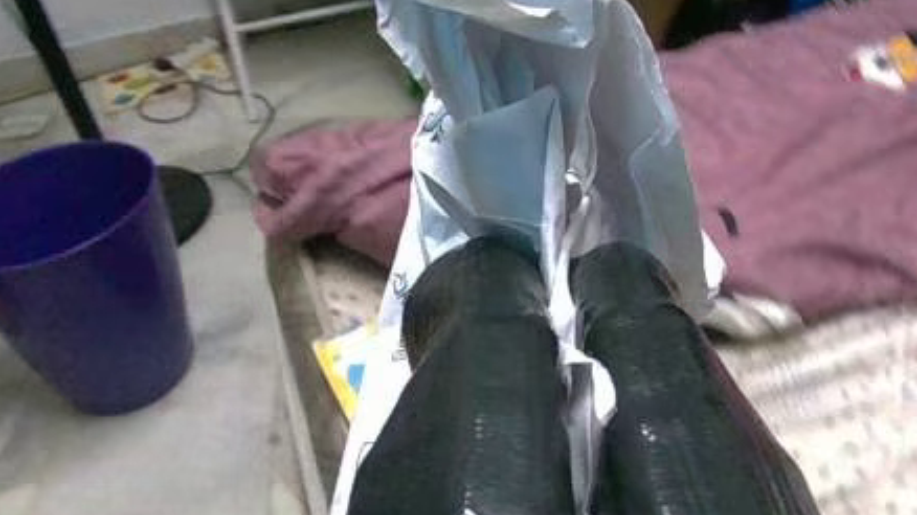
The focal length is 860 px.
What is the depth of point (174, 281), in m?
1.069
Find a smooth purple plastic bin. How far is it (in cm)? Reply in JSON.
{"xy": [86, 260], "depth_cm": 91.6}
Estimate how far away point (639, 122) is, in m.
0.102
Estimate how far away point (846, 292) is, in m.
0.579
